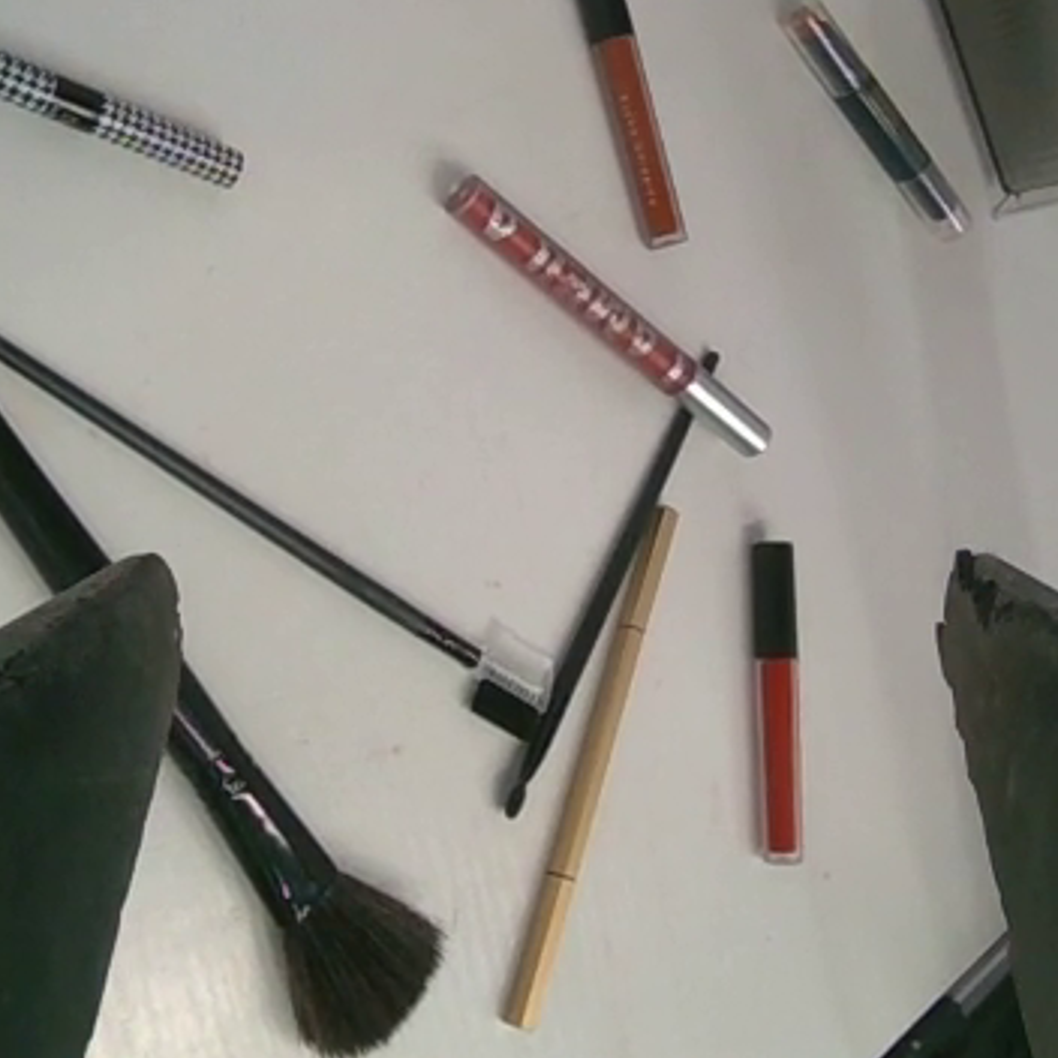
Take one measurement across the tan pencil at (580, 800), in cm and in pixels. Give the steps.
Physical size ≈ 15.1 cm
Edge pixels: (518, 1025), (661, 510)
Apparent size = √((661 − 518)² + (1025 − 510)²) = 534 px
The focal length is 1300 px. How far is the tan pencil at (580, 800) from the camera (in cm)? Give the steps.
Depth = focal length × physical size ÷ apparent size = 1300 × 15.1 ÷ 534 = 36.8 cm
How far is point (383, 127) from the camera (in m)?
0.341
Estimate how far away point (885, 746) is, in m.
0.480
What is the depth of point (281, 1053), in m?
0.295
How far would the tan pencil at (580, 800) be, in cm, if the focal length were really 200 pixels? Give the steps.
Depth = focal length × physical size ÷ apparent size = 200 × 15.1 ÷ 534 = 5.7 cm
